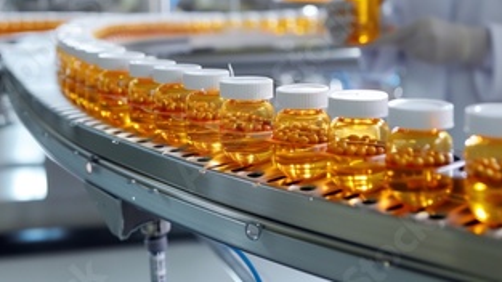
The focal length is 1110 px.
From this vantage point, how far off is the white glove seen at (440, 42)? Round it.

Around 7 feet

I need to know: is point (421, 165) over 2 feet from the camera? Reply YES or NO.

YES

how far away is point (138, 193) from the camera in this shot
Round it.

Around 5 feet

